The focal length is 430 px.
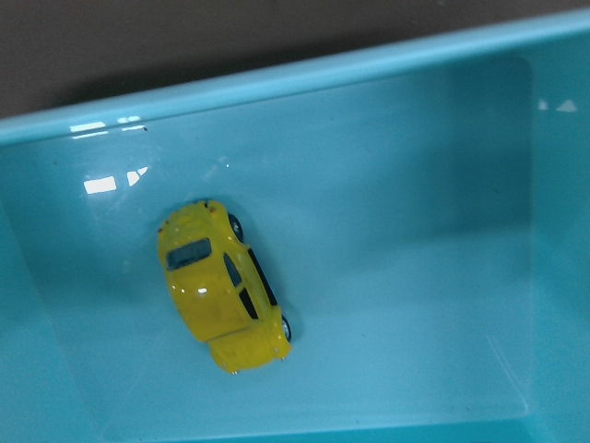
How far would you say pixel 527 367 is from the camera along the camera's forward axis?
0.249 meters

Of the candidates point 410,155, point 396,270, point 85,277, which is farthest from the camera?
point 85,277

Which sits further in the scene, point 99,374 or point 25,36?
point 99,374

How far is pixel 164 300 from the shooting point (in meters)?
0.261

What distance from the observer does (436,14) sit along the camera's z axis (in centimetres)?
19.7

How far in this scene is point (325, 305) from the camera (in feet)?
0.820

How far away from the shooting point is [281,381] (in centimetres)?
27.1

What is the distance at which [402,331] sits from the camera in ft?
0.822

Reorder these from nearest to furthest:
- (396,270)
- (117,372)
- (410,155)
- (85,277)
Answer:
(410,155) → (396,270) → (85,277) → (117,372)

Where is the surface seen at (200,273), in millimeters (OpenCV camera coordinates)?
(-49, 28, 219)

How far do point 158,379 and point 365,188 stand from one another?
0.185m

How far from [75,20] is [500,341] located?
0.289 m

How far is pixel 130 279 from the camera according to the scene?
25.8 cm

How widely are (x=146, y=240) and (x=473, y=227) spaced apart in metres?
0.183

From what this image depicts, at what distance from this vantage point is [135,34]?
0.215m

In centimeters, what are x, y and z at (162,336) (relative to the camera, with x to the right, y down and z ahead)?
(-8.4, 7.3, 27.0)

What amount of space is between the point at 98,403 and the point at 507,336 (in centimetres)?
26.9

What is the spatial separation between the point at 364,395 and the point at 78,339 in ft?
0.615

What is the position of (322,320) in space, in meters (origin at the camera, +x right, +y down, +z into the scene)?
(0.015, 0.060, 0.253)

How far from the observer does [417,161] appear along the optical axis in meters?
0.218

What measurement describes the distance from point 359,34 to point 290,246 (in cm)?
11.5

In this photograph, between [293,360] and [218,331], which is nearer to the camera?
[218,331]

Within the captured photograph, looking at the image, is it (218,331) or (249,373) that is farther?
(249,373)
